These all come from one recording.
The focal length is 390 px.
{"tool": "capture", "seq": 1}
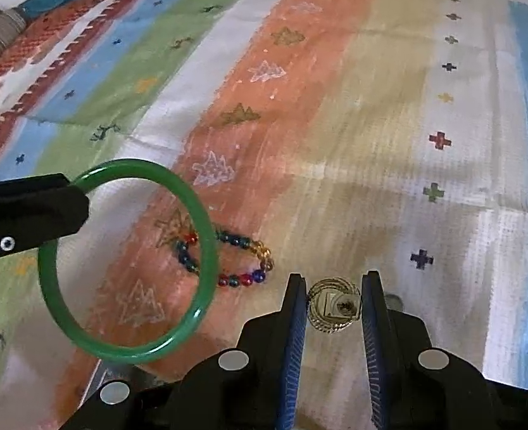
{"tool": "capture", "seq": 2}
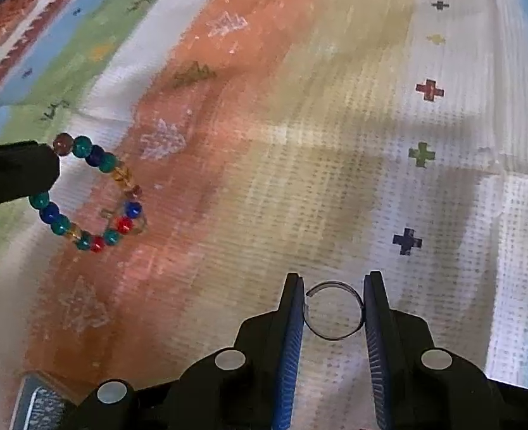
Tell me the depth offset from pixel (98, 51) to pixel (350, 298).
-0.168 meters.

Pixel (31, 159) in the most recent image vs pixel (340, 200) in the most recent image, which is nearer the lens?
Pixel (31, 159) in the most recent image.

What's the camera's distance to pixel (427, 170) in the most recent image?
0.220 meters.

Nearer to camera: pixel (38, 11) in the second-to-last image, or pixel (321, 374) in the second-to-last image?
Pixel (321, 374) in the second-to-last image.

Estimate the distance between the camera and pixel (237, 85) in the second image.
0.294 meters.

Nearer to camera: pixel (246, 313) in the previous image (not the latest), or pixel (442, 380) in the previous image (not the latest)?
Pixel (442, 380) in the previous image (not the latest).

